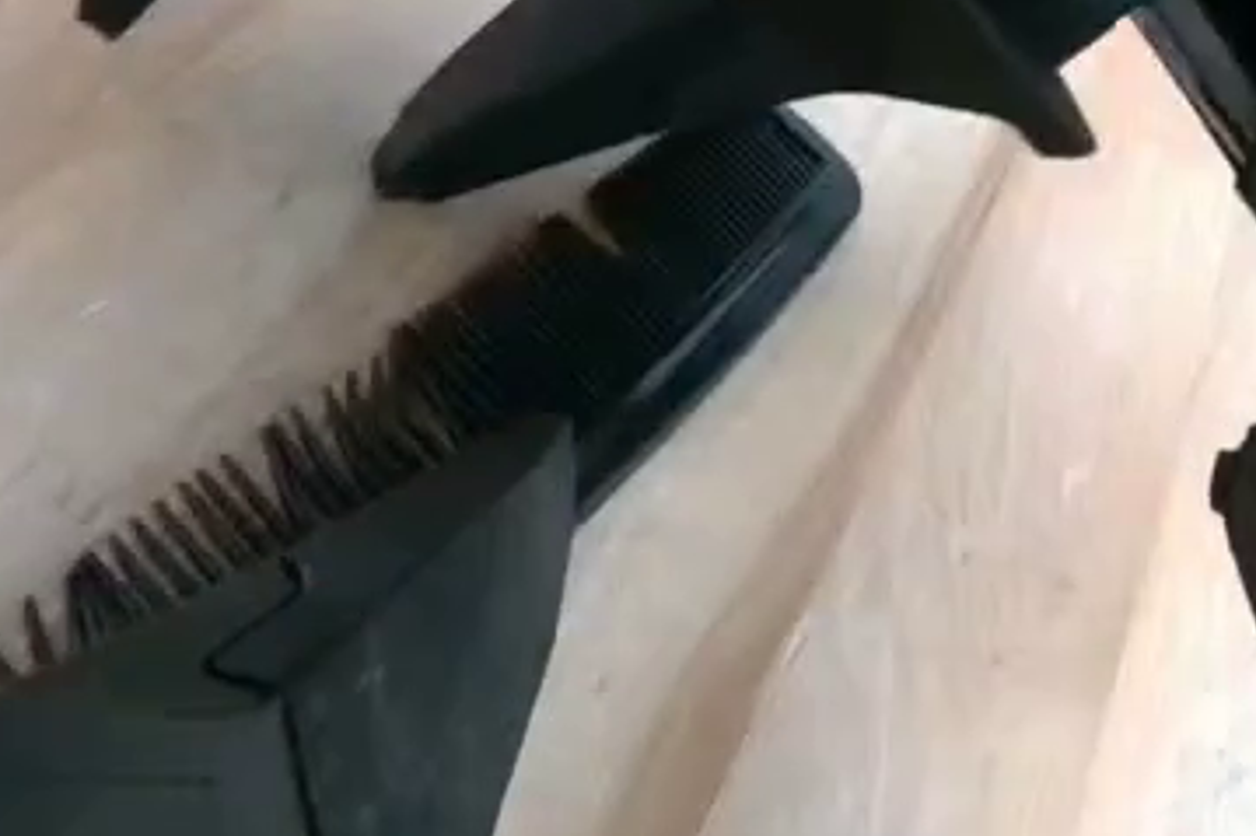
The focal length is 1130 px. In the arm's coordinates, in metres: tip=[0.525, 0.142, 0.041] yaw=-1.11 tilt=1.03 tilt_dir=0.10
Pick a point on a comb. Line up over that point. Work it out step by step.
Comb: pixel (676, 260)
Going straight down, the gripper lands at: (899, 456)
Offset right in the picture ≈ -0.017 m
Offset up in the picture ≈ 0.027 m
Picture right, in the arm's axes = (cos(yaw), sin(yaw)) = (cos(-1.11), sin(-1.11)) = (0.445, -0.896)
Picture up, in the arm's axes = (-sin(yaw), cos(yaw)) = (0.896, 0.445)
Move = offset right * picture right + offset up * picture up = -0.017 * (0.445, -0.896) + 0.027 * (0.896, 0.445) = (0.017, 0.027) m
New position = tip + move = (0.525, 0.142) + (0.017, 0.027) = (0.542, 0.169) m
Distance to move = sqrt(0.017^2 + 0.027^2) = 0.032 m
Lined up before the move (within 0.02 m)? 0.032 >= 0.02, so no
